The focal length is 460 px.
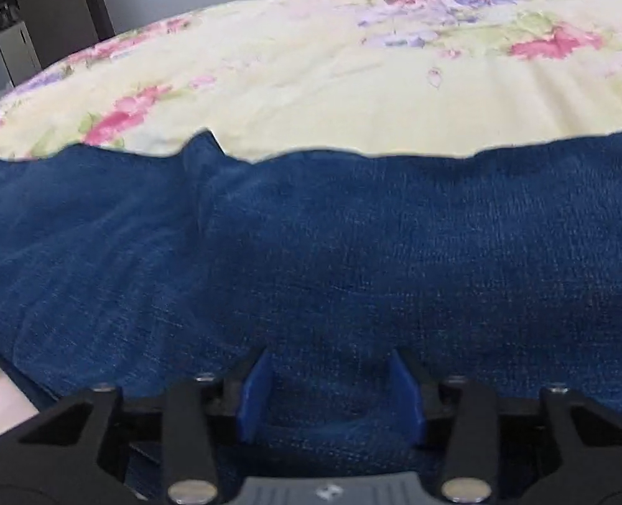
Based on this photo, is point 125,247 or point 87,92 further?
point 87,92

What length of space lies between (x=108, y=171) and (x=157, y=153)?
0.139 feet

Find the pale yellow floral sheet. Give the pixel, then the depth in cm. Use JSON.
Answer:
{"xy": [399, 78], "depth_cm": 36.2}

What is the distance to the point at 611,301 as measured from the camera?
0.137 meters

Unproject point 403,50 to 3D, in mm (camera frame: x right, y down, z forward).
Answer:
(89, -199, 420)

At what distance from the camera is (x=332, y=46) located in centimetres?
47.7

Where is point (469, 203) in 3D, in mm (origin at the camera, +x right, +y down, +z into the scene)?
(72, -22, 201)

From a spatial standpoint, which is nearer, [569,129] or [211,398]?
[211,398]

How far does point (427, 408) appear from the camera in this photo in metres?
0.088

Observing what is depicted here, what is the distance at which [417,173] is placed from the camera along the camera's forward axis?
0.746 feet

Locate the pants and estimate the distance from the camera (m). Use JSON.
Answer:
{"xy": [461, 252], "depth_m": 0.179}

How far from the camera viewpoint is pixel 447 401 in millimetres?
93

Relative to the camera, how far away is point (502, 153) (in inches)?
8.57

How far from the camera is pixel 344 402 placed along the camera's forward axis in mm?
139

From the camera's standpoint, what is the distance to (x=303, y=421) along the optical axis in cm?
13.4

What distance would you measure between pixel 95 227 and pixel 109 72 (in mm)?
545

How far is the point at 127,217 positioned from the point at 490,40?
14.39 inches

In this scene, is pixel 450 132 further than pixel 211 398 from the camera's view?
Yes

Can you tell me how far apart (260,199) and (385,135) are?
10.7cm
